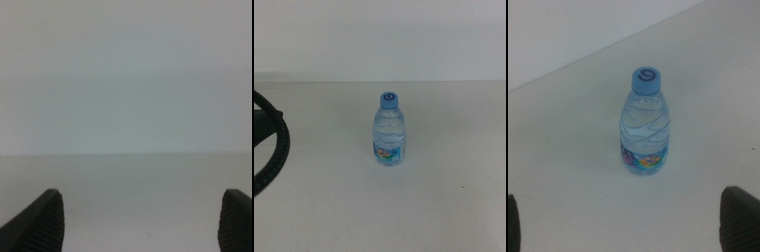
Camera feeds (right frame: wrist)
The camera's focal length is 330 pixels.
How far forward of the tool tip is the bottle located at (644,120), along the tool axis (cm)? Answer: 25.8
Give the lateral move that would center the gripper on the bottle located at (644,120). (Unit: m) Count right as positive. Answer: 0.035
